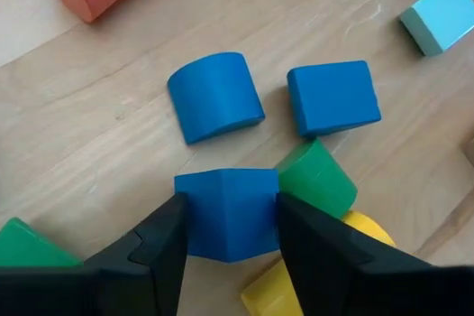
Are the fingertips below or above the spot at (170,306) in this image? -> above
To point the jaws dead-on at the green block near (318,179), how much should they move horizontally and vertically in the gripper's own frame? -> 3.6 centimetres to the right, 0.7 centimetres up
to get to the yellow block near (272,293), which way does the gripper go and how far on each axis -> 1.7 centimetres to the right, 3.2 centimetres down, 1.0 centimetres back
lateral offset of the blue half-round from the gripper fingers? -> 0.5 centimetres to the left
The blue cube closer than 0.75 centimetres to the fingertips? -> nope
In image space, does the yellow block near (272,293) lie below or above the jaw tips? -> below
